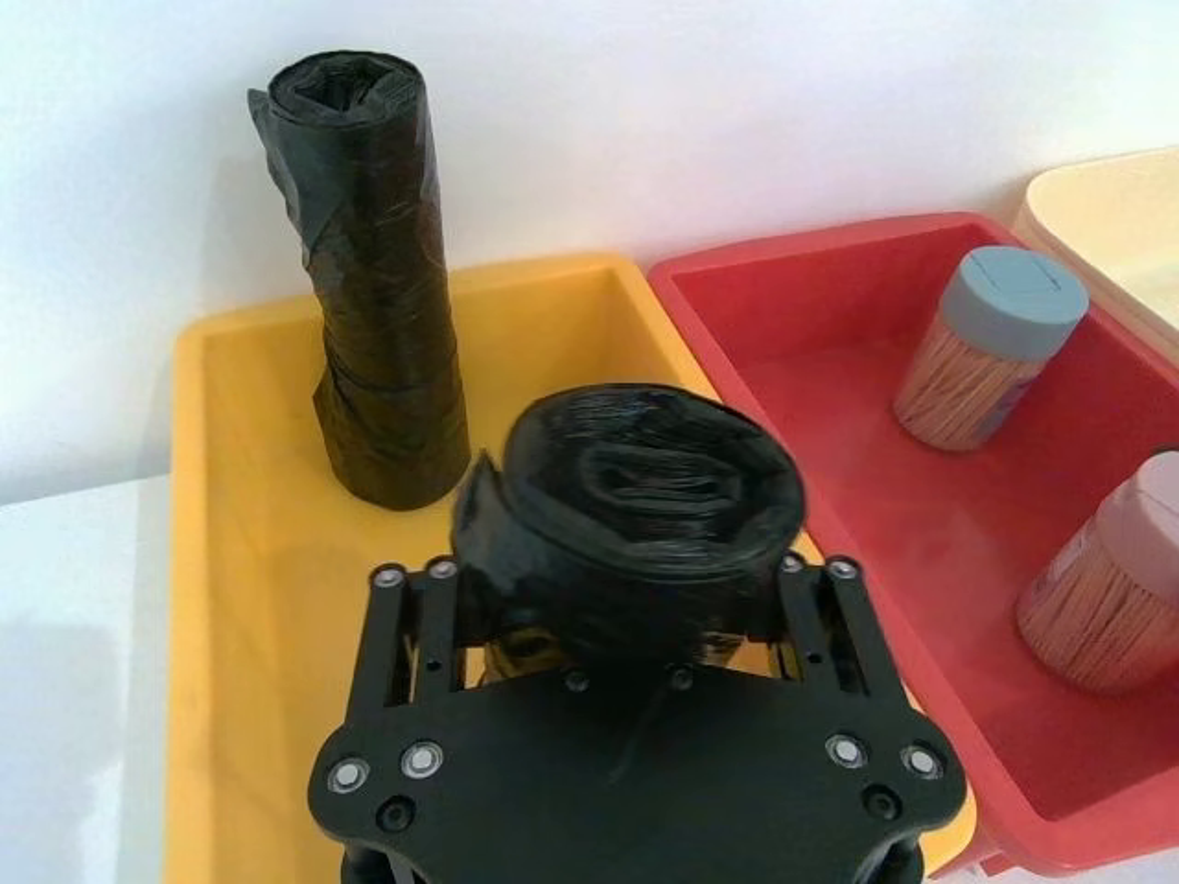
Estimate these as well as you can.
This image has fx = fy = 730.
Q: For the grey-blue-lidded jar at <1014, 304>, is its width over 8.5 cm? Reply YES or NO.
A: NO.
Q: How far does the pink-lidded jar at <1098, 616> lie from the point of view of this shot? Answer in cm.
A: About 25.2 cm.
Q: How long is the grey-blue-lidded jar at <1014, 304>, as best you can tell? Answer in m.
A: Probably 0.096 m.
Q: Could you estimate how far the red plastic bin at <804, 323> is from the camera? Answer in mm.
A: That's 369 mm.
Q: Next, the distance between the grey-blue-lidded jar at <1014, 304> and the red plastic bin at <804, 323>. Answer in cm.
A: Best guess: 9.9 cm.
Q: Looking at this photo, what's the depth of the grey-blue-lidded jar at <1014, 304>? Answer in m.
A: 0.293 m or so.
